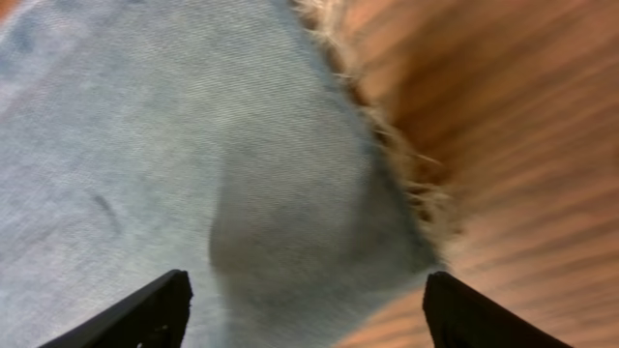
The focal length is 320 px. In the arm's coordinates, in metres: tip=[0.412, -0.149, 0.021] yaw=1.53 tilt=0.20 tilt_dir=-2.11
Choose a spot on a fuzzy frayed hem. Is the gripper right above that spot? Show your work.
Fuzzy frayed hem: at (411, 188)
Spot straight below the gripper: (316, 248)
Offset right in the image: about 0.031 m
Offset up in the image: about 0.025 m
Image right, in the arm's axes = (cos(yaw), sin(yaw)) = (cos(1.53), sin(1.53)) = (0.041, 0.999)
Image up, in the arm's axes = (-sin(yaw), cos(yaw)) = (-0.999, 0.041)
Move = offset right * image right + offset up * image up = 0.031 * (0.041, 0.999) + 0.025 * (-0.999, 0.041) = (-0.024, 0.032) m
Target = tip + move = (0.412, -0.149) + (-0.024, 0.032) = (0.388, -0.117) m
Distance to move = sqrt((-0.024)^2 + 0.032^2) = 0.040 m
Lined up (within 0.02 m)? 0.040 >= 0.02, so no
